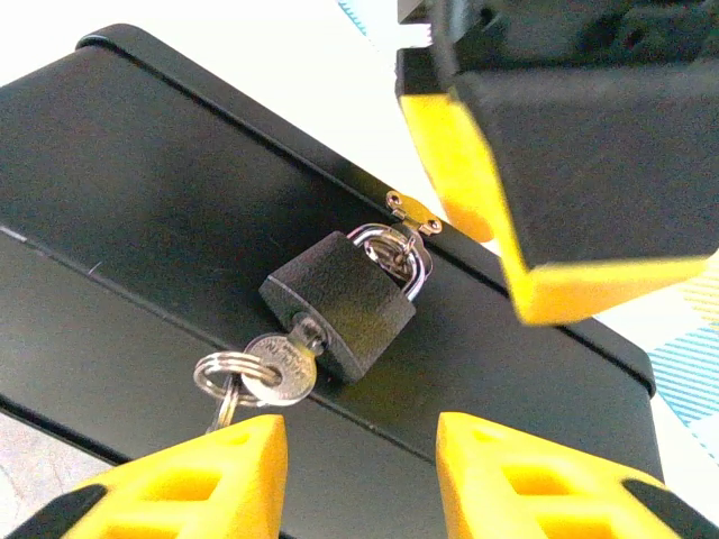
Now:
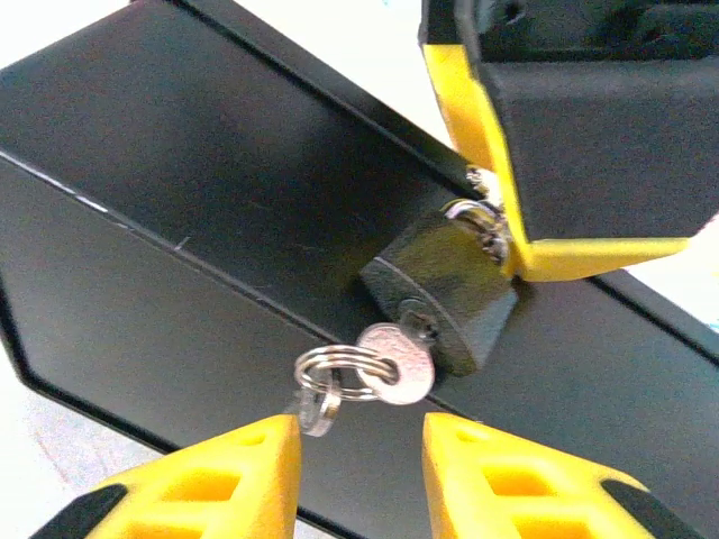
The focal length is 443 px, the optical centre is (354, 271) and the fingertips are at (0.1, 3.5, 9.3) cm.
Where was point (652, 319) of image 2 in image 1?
[565, 330]
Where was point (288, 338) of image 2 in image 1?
[193, 350]
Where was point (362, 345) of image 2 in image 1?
[249, 352]
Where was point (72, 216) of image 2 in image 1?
[2, 246]
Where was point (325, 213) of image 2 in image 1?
[240, 238]
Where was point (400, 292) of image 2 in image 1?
[291, 306]
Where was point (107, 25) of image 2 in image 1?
[49, 73]
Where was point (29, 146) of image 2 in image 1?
out of view
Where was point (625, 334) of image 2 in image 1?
[535, 345]
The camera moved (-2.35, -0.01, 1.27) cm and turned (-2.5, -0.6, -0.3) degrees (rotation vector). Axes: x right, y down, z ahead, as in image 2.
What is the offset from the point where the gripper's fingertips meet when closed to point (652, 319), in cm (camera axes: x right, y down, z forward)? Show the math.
Same point in image 1: (565, 330)
Lens distortion: small
With the camera's turn undone = (565, 330) rotated by (2.5, 0.6, 0.3) degrees = (569, 312)
Disparity in x = 569 - 652 = -83 px
Pixels from centre = 569 - 354 = 215 px
Depth = (focal length * move right - pixels from centre * move ahead) / disparity = (443 * (-2.35) - 215 * 1.27) / (-83) = (-1041.05 - 273.05) / (-83) = -1314.1 / (-83) = 15.8 cm
Right of the camera ~ 10.8 cm
Down from the camera ~ 1.8 cm
From the fingertips = (right, down, depth) - fingertips = (10.8, 1.8, 15.8) - (0.1, 3.5, 9.3) = (10.7, -1.7, 6.5) cm
Between the fingers? no
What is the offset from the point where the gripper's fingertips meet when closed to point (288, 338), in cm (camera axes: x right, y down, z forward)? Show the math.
Same point in image 1: (193, 350)
Lens distortion: small
With the camera's turn undone = (193, 350) rotated by (2.5, 0.6, 0.3) degrees = (199, 329)
Disparity in x = 199 - 288 = -89 px
Pixels from centre = 199 - 354 = -155 px
Depth = (focal length * move right - pixels from centre * move ahead) / disparity = (443 * (-2.35) - (-155) * 1.27) / (-89) = (-1041.05 - (-196.85)) / (-89) = -844.2 / (-89) = 9.5 cm
Right of the camera = (x - centre x) * depth / focal length = (288 - 354) * 9.5 / 443 = -1.4 cm
Down from the camera = (y - centre y) * depth / focal length = (338 - 271) * 9.5 / 443 = 1.4 cm
From the fingertips = (right, down, depth) - fingertips = (-1.4, 1.4, 9.5) - (0.1, 3.5, 9.3) = (-1.5, -2.1, 0.2) cm
Between the fingers? maybe
